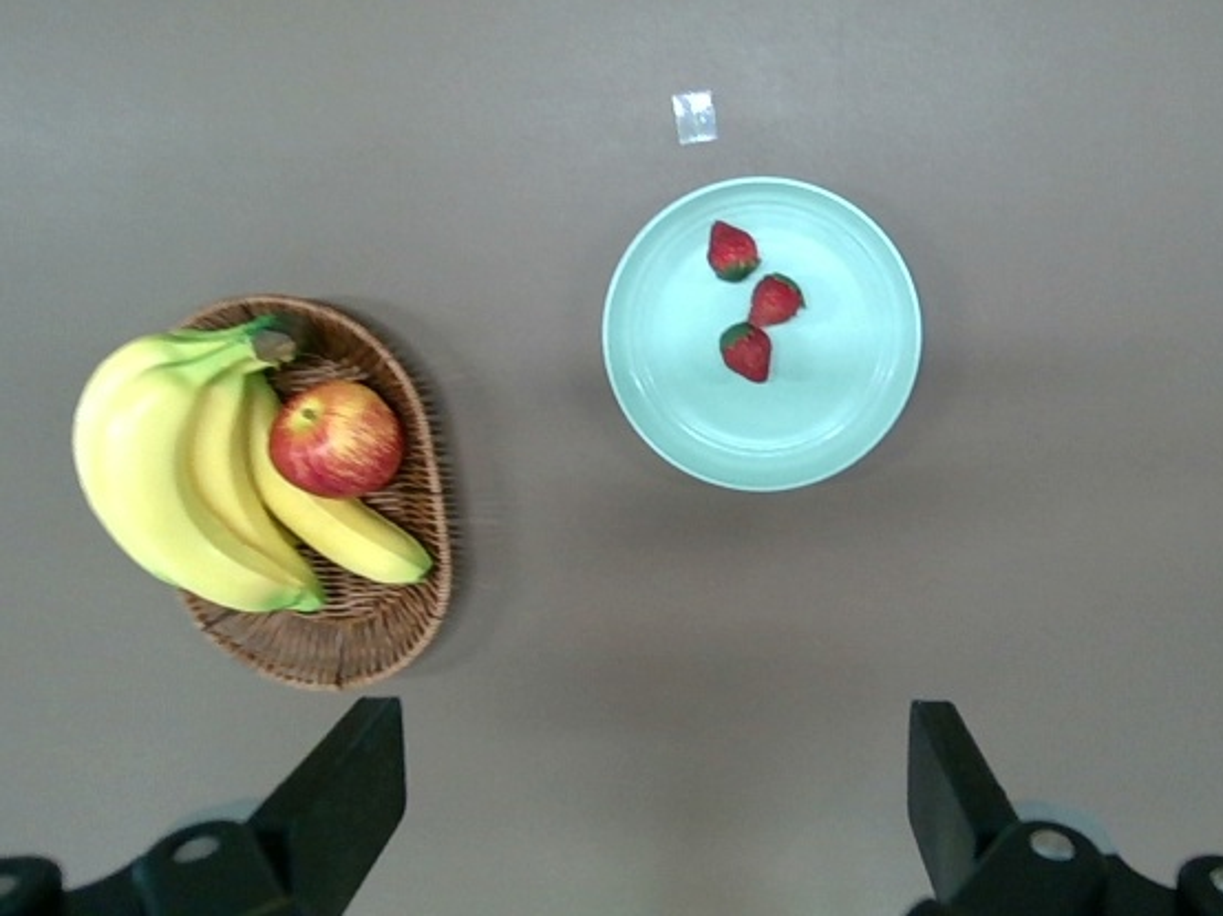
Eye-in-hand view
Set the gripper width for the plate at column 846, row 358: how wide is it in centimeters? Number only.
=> 19.7
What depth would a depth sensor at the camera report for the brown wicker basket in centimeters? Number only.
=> 61.0
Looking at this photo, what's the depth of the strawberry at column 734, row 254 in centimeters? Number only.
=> 52.2
